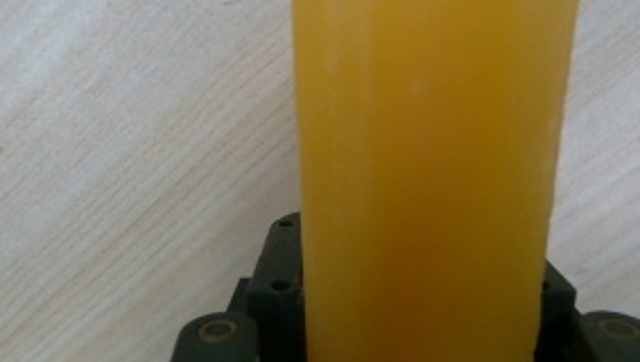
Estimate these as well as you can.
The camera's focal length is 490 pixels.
The straight-line distance between point 82,322 and the orange-yellow rectangular block near 435,170 is 11.7 centimeters.
The straight-line distance between point 225,75 and point 557,311 is 8.7 centimeters.
The straight-line distance between point 559,207 and point 26,274 is 14.3 centimeters.
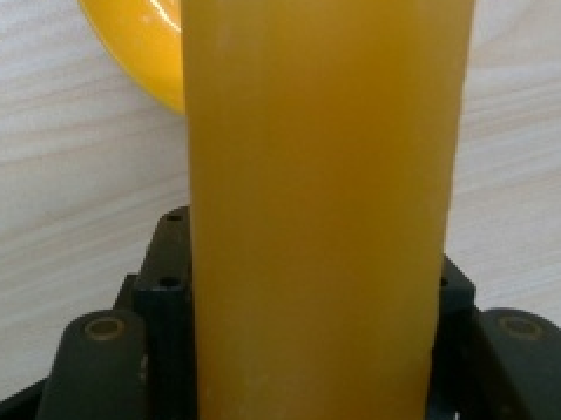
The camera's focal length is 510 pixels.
The straight-line distance between point 374,296 and the orange block near 329,198 is 1.5 centimeters.
The straight-line distance between point 228,268 and point 557,31 is 20.3 centimeters.
The straight-line distance between point 120,19 and point 487,301 is 19.4 centimeters.
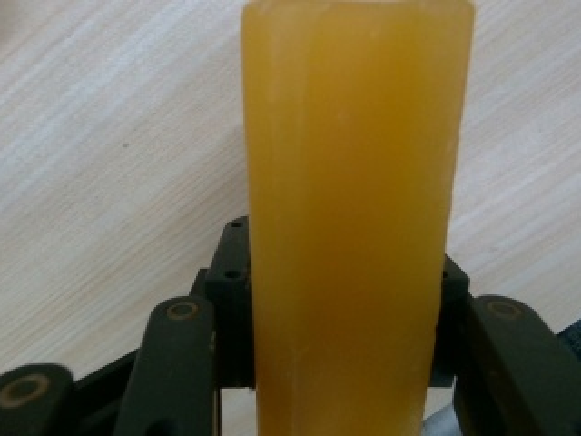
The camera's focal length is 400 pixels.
The straight-line distance between the long amber-orange block near 356,208 and point 19,317 is 16.2 centimeters.
The straight-line distance between point 576,295 and point 31,198 is 23.9 centimeters.
The straight-line distance between point 491,191 and point 64,64 is 17.1 centimeters.
